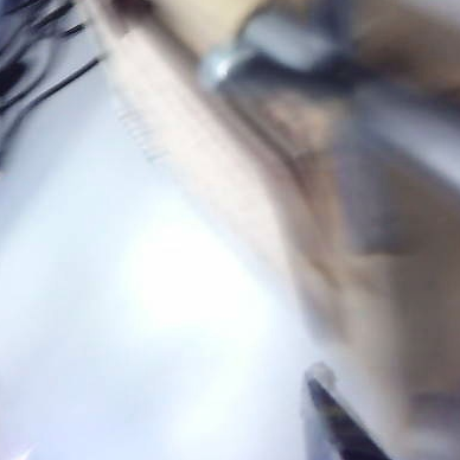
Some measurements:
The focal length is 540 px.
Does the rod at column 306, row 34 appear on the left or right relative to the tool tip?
Right, judging by the image.
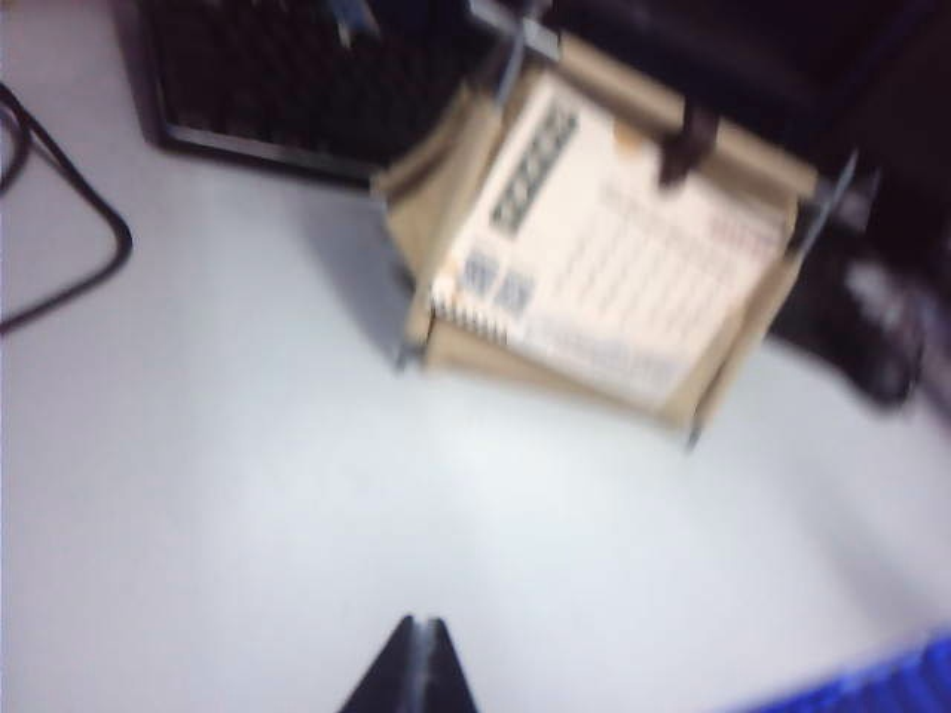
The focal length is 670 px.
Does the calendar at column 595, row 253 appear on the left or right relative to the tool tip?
Right, judging by the image.
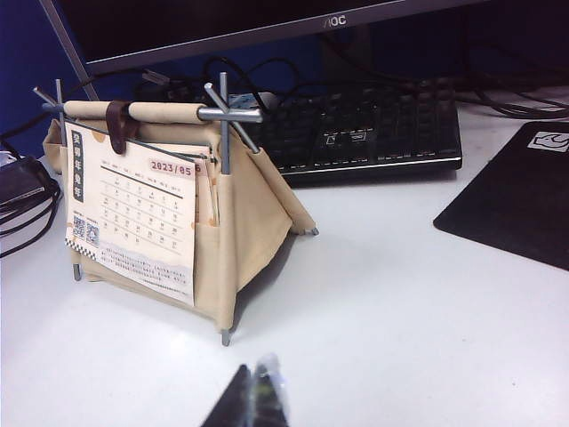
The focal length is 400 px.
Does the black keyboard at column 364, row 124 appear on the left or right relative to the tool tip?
Right, judging by the image.
